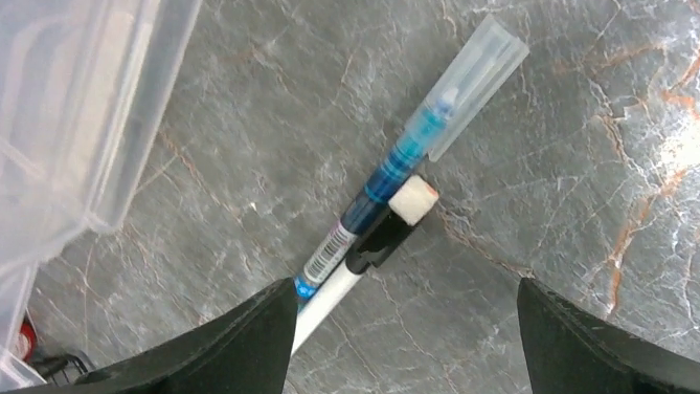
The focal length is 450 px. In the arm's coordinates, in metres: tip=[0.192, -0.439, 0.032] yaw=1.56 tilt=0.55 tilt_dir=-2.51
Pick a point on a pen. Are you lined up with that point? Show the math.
Pen: pixel (413, 200)
Going straight down, the gripper lands at: (425, 261)
Gap right in the picture ≈ 0.000 m
Gap up in the picture ≈ 0.028 m
Picture right, in the arm's axes = (cos(yaw), sin(yaw)) = (cos(1.56), sin(1.56)) = (0.011, 1.000)
Picture up, in the arm's axes = (-sin(yaw), cos(yaw)) = (-1.000, 0.011)
Move = gap right × picture right + gap up × picture up = 0.000 × (0.011, 1.000) + 0.028 × (-1.000, 0.011) = (-0.028, 0.000) m
New position = tip + move = (0.192, -0.439) + (-0.028, 0.000) = (0.164, -0.439) m
Length of the move = √((-0.028)² + 0.000²) = 0.028 m
Lined up (within 0.02 m)? 0.028 ≥ 0.02, so no
